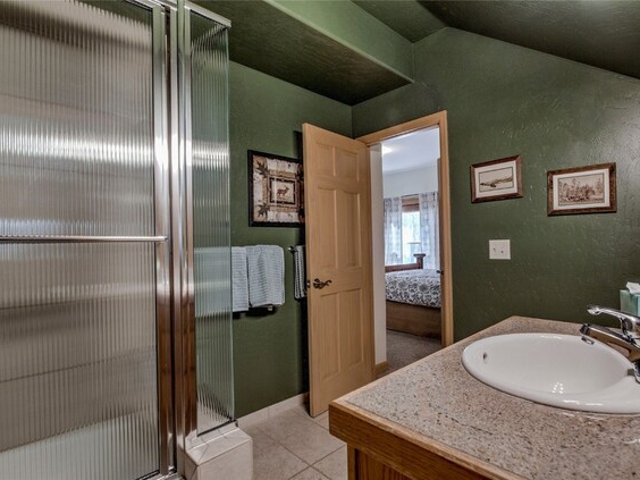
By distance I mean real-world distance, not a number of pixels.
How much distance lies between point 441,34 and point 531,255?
1647 millimetres

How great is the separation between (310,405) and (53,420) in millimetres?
1549

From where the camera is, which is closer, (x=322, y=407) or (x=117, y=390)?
(x=117, y=390)

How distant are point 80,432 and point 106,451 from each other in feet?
0.41

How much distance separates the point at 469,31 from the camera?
2.17 metres

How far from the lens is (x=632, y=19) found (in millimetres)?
1177

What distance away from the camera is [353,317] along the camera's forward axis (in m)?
2.66

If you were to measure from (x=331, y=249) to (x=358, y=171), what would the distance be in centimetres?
73

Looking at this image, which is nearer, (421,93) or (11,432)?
(11,432)

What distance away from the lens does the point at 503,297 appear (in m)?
2.07

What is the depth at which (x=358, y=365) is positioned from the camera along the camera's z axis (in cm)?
268

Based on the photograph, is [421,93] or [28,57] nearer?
[28,57]

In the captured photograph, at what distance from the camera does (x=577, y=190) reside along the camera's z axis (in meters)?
1.79

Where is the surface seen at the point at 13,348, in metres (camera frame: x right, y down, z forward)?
(-1.02, 0.36, 1.09)

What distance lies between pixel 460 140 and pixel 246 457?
7.34ft

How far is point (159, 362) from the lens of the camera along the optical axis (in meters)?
1.37

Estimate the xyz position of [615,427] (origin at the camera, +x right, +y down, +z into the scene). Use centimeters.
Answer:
(56, 35, 62)

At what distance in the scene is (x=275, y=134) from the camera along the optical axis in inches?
94.0

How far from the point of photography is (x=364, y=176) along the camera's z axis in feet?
9.30

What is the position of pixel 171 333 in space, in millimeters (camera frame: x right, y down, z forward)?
(-631, 396, 1405)

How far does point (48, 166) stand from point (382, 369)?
2946mm
